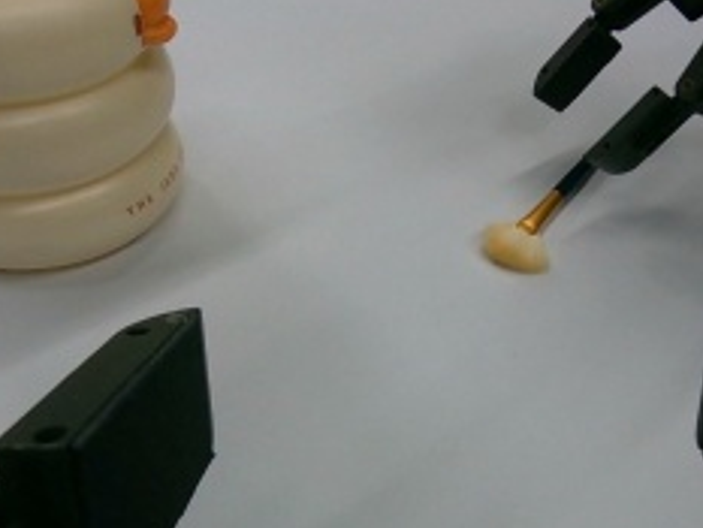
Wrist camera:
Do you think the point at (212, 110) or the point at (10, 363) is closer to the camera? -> The point at (10, 363)
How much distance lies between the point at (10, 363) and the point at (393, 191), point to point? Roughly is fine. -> Around 164 mm
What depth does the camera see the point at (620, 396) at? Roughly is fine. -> Around 220 mm
